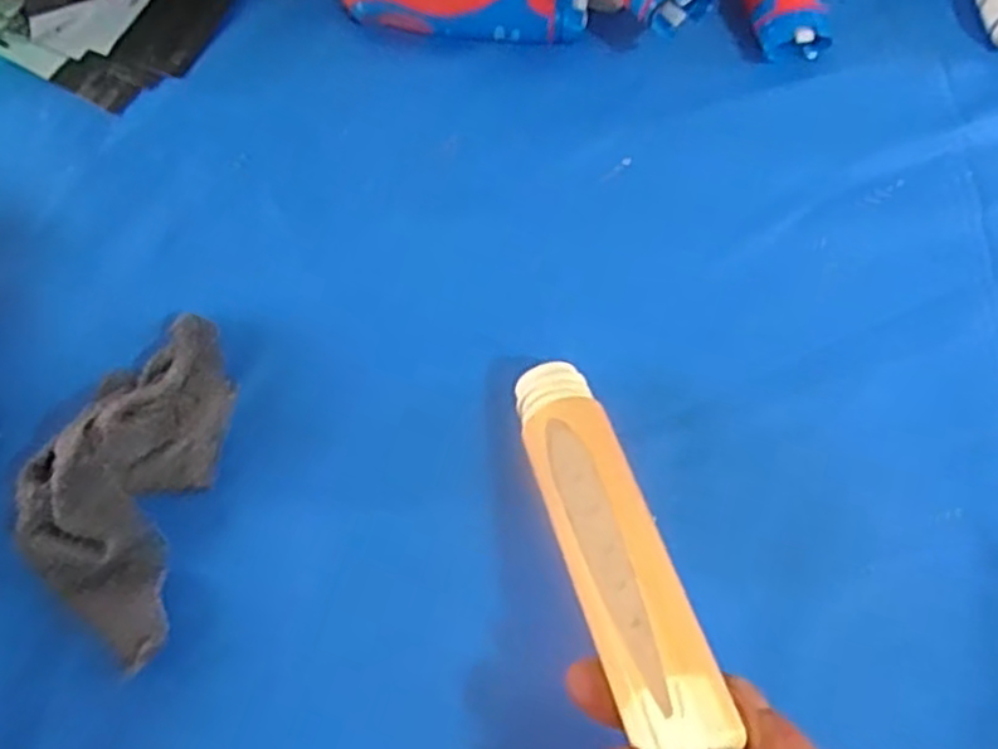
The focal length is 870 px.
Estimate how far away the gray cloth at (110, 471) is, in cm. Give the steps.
Edges: (208, 319), (109, 649)
Real span ≈ 13.9 cm
Apparent span = √((208 − 109)² + (649 − 319)²) = 345 px
Depth = focal length × real span / apparent span = 870 × 13.9 / 345 = 35.1 cm
